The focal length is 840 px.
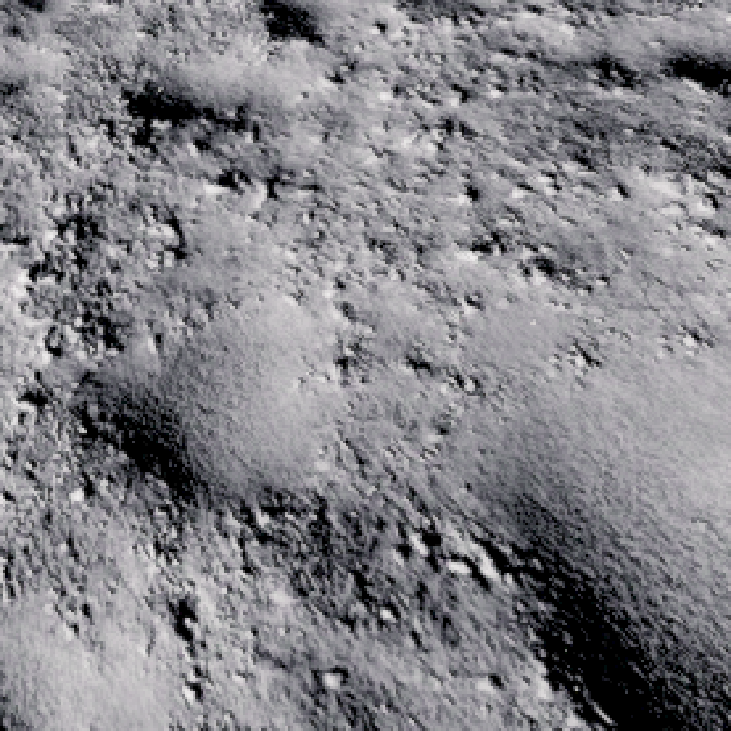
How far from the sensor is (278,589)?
2917 mm

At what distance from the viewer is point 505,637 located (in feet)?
9.14

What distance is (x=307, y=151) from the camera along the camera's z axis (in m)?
4.20

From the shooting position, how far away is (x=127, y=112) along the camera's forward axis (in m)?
4.62

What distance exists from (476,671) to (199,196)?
2422 millimetres

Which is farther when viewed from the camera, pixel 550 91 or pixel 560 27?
pixel 560 27

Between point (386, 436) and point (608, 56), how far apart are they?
242 cm

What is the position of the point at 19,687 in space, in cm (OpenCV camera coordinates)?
(-112, 102, 280)

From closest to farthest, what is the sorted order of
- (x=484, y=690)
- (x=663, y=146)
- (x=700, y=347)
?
(x=484, y=690), (x=700, y=347), (x=663, y=146)

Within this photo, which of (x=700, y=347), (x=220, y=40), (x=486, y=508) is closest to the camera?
(x=486, y=508)

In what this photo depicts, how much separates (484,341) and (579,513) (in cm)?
71

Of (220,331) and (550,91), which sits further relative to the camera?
(550,91)

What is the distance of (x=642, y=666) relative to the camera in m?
2.72

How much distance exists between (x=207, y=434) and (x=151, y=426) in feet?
0.77

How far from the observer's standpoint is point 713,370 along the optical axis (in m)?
3.23

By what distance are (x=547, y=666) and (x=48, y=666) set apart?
1516mm

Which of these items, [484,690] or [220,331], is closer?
[484,690]

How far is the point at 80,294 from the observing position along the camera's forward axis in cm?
379

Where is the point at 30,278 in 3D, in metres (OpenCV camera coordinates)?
(-1.63, -0.41, 3.89)

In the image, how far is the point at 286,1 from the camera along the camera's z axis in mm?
5103

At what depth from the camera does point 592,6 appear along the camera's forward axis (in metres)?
4.62

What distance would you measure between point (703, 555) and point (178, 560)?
160cm

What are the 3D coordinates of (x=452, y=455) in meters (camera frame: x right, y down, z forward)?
(0.27, 0.28, 3.14)
